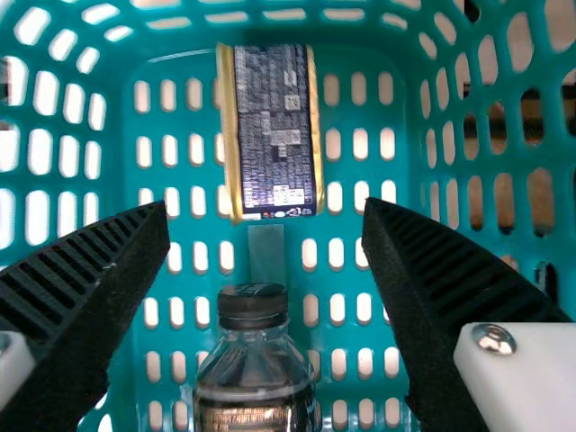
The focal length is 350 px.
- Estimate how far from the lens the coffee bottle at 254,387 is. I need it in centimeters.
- 17.4cm
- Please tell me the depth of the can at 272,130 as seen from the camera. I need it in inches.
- 7.3in
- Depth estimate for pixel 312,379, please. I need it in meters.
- 0.193m
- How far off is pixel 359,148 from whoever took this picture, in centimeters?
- 23.5cm
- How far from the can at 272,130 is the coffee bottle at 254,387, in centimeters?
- 13.1cm
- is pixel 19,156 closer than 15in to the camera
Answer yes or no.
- yes
